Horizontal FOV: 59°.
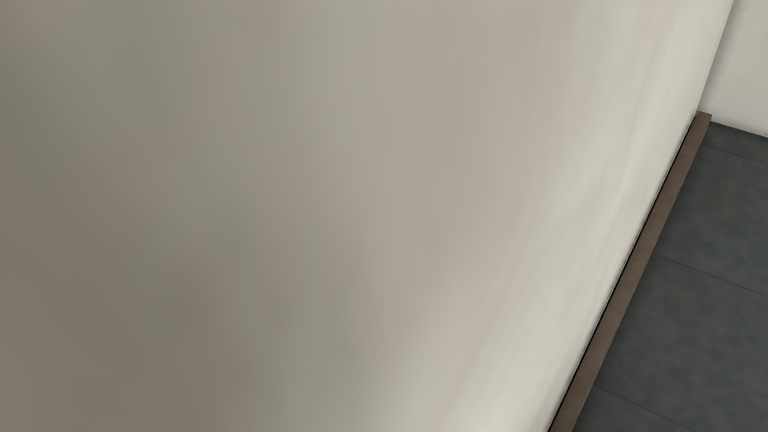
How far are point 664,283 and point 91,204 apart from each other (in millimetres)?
1829

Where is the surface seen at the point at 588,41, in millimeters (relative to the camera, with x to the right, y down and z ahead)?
(160, -137, 533)

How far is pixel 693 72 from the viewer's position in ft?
4.86

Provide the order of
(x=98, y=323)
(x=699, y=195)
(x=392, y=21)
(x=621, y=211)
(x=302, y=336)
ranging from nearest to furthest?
(x=98, y=323)
(x=392, y=21)
(x=302, y=336)
(x=621, y=211)
(x=699, y=195)

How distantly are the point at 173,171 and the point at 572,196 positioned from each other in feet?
1.99

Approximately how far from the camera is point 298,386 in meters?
0.30

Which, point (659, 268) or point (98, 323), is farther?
point (659, 268)

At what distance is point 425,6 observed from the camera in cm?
27.1

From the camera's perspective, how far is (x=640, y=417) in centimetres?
160.8

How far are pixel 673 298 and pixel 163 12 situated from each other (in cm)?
181.4

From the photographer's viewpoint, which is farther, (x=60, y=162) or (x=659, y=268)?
(x=659, y=268)

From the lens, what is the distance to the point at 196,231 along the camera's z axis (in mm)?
198

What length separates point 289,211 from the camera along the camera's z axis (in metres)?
0.24

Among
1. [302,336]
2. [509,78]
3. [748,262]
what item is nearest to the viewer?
[302,336]

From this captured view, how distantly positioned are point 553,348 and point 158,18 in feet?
3.37

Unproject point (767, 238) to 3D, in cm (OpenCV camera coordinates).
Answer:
(102.8, 6.0, 182.1)

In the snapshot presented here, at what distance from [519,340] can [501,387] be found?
0.06m

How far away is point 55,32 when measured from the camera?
0.14 meters

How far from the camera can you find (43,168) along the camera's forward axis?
145 millimetres

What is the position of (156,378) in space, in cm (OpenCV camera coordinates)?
(-6.9, 5.0, 20.7)

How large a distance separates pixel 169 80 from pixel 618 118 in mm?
724

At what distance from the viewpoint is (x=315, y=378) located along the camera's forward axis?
312mm
